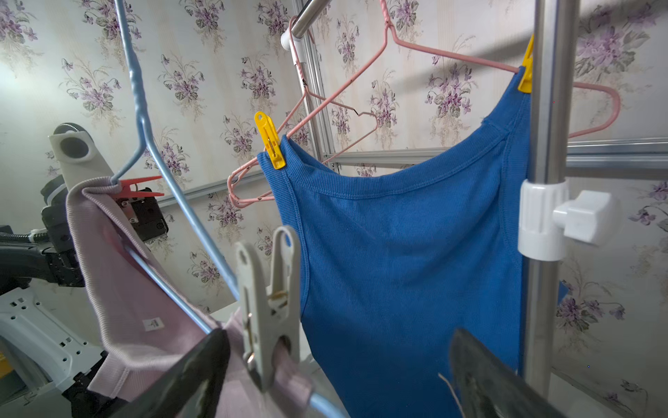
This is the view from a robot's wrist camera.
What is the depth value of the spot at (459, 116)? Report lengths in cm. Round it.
around 52 cm
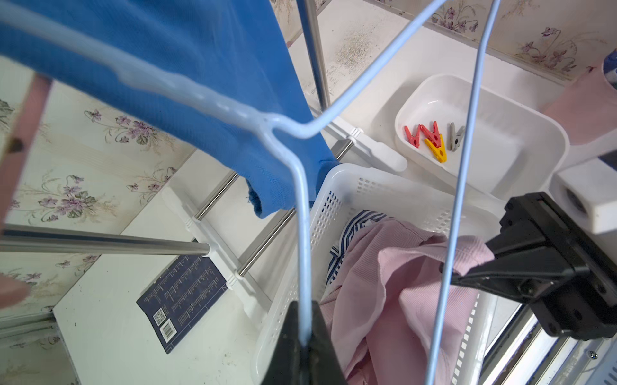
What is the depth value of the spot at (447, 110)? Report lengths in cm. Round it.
around 45 cm
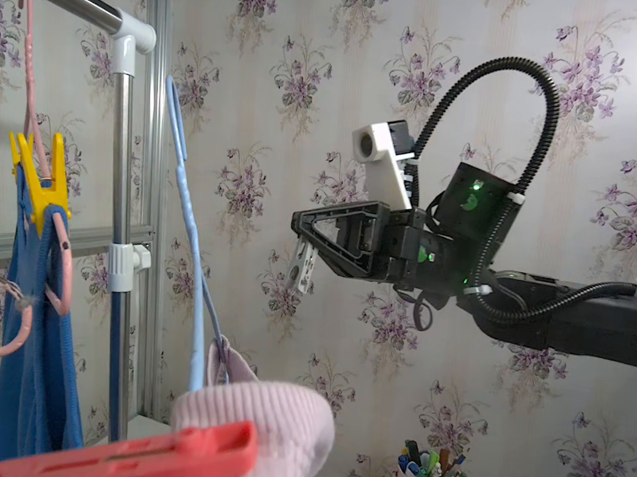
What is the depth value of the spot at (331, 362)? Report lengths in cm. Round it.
around 81 cm
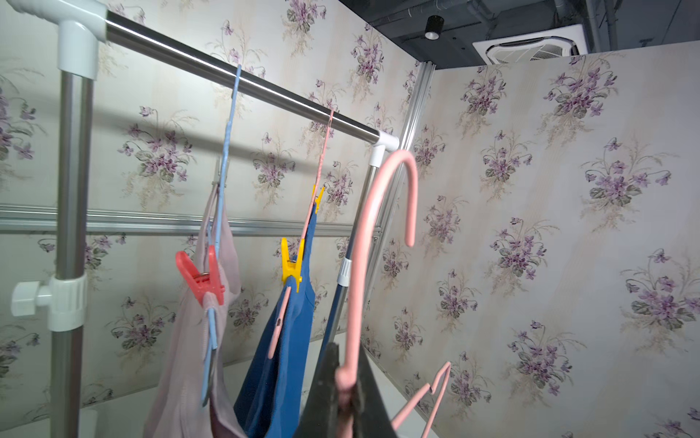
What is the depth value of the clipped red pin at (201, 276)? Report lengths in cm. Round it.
around 18 cm
